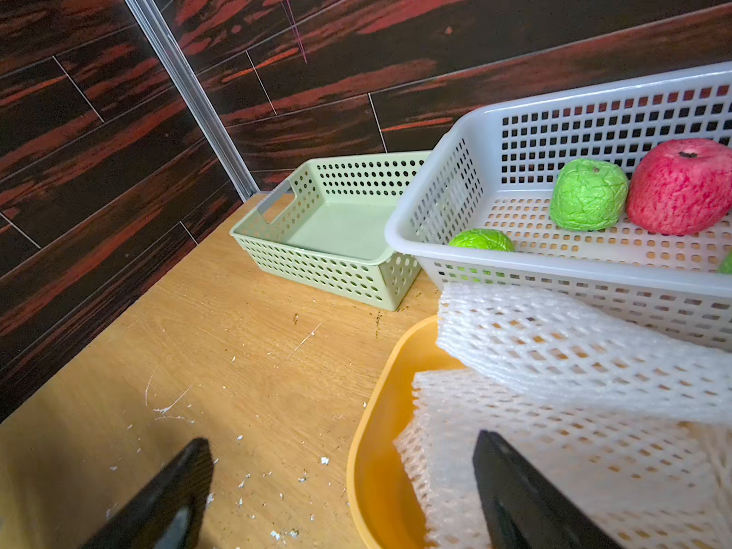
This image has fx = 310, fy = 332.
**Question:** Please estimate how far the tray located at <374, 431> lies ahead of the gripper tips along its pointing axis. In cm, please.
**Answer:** Approximately 8.7 cm

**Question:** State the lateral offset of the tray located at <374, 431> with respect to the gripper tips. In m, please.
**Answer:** 0.024 m to the right

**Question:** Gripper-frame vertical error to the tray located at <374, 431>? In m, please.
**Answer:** 0.103 m down

